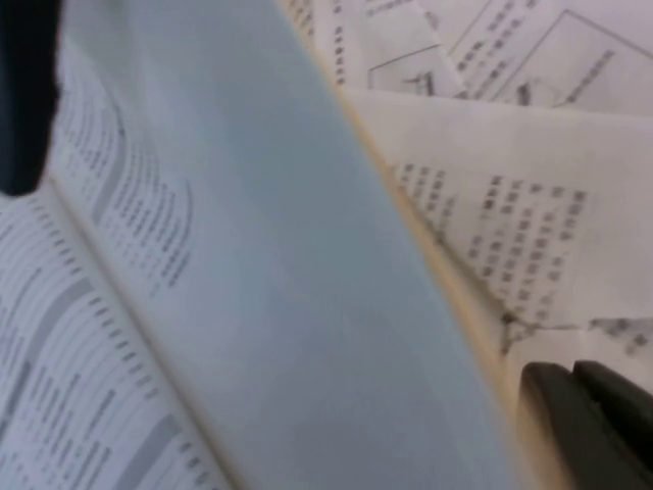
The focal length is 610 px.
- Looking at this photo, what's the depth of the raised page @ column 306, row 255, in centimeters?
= 19.5
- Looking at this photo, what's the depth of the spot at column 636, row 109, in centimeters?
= 14.4
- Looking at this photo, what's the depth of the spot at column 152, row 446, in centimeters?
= 19.2
